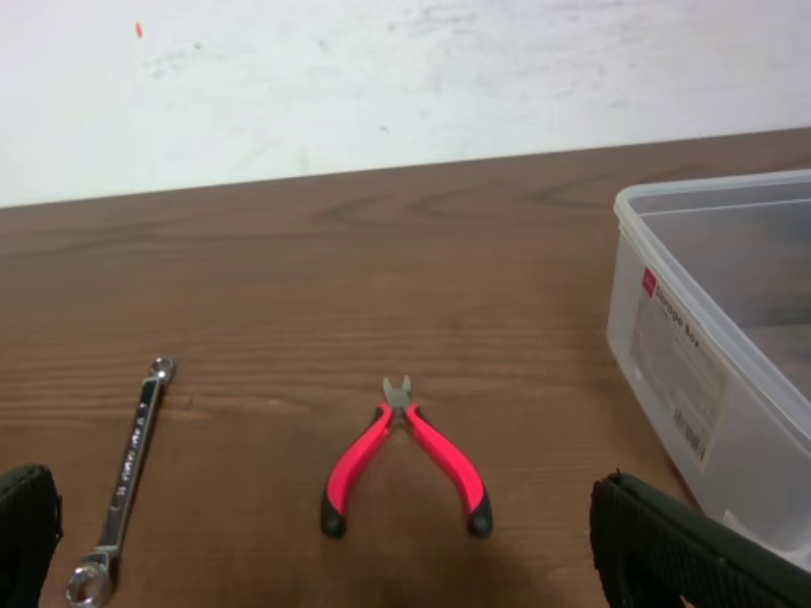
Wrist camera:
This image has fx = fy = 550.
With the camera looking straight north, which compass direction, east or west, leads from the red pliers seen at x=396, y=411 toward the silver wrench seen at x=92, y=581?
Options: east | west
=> west
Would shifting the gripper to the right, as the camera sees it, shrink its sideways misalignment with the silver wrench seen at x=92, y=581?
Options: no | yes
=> no
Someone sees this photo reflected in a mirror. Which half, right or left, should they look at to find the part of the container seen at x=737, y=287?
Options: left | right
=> left
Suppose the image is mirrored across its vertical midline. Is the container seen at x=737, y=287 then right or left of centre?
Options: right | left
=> left
